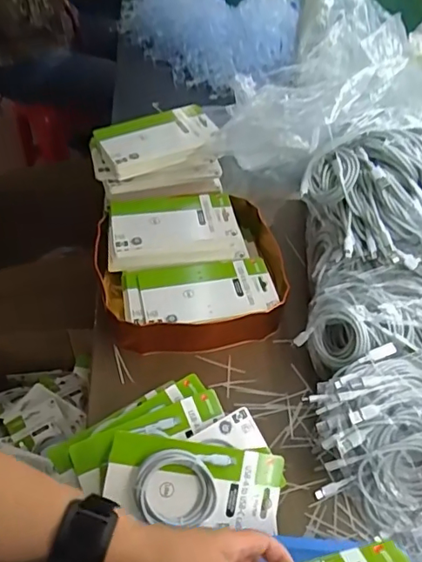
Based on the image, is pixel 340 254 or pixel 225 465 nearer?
pixel 225 465

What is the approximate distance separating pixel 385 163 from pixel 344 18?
0.57 meters

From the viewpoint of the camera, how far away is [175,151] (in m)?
0.83

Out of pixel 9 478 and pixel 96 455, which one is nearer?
pixel 9 478

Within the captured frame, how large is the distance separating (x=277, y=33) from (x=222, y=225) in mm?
638

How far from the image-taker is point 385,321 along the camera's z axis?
0.64 metres

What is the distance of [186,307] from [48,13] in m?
1.28

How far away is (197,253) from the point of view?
77.1 cm

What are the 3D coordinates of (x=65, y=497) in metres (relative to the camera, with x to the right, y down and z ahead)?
(-0.102, 0.152, 0.357)

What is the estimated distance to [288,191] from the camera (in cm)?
93.1

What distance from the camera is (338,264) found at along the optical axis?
711mm

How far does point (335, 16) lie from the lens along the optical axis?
116.2cm

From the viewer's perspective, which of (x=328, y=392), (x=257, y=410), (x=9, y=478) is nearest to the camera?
(x=9, y=478)

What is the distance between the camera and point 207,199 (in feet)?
2.73

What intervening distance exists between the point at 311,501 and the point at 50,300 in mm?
892

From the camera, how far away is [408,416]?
569mm

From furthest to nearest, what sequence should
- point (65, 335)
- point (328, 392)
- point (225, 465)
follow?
point (65, 335) → point (328, 392) → point (225, 465)

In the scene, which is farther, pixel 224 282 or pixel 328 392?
pixel 224 282

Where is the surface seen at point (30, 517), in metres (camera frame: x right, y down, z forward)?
(-0.125, 0.163, 0.348)

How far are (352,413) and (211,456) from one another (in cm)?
16.1

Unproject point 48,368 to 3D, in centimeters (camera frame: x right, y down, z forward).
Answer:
(-37.7, 20.5, 120.0)

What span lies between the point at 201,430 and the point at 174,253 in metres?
0.28

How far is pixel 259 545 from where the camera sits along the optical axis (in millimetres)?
393
